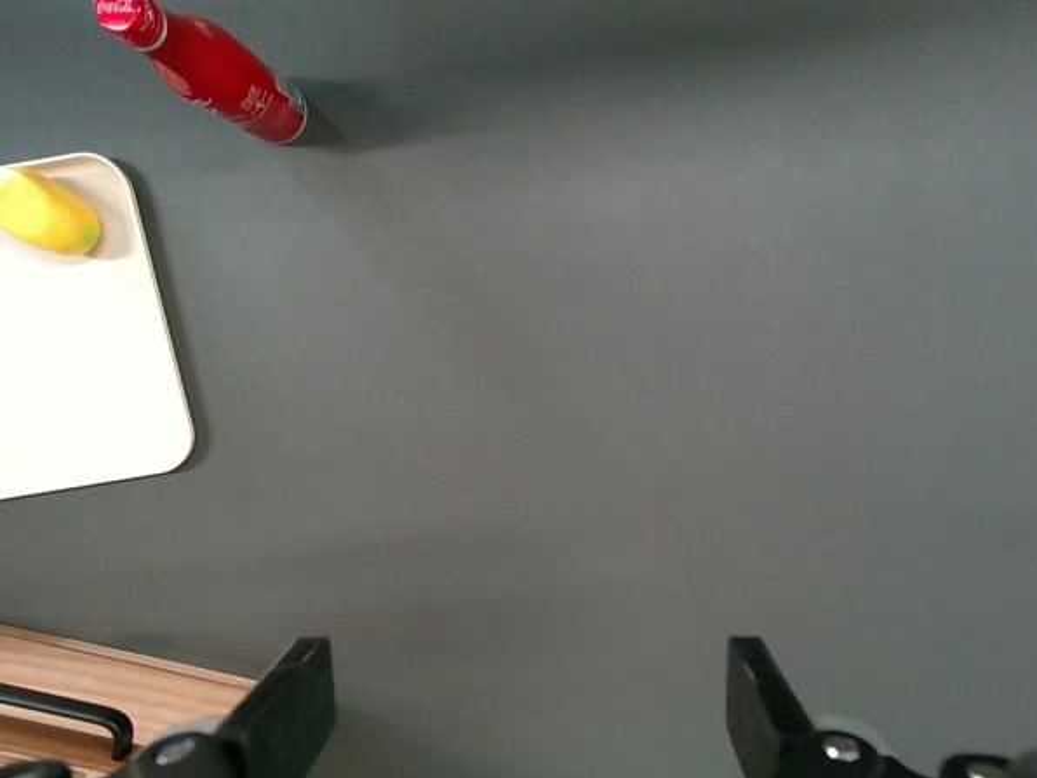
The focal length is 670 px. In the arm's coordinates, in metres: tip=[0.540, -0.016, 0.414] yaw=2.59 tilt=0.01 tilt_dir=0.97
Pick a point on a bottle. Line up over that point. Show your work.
Bottle: at (199, 60)
Where the gripper would land: (556, 414)
Offset right in the picture ≈ -0.212 m
Offset up in the picture ≈ 0.243 m
Picture right, in the arm's axes = (cos(yaw), sin(yaw)) = (cos(2.59), sin(2.59)) = (-0.852, 0.524)
Picture up, in the arm's axes = (-sin(yaw), cos(yaw)) = (-0.524, -0.852)
Move = offset right × picture right + offset up × picture up = -0.212 × (-0.852, 0.524) + 0.243 × (-0.524, -0.852) = (0.053, -0.318) m
Target = tip + move = (0.540, -0.016) + (0.053, -0.318) = (0.593, -0.334) m
Distance to move = √(0.053² + (-0.318)²) = 0.322 m
Lined up already (within 0.02 m)? 0.322 ≥ 0.02, so no
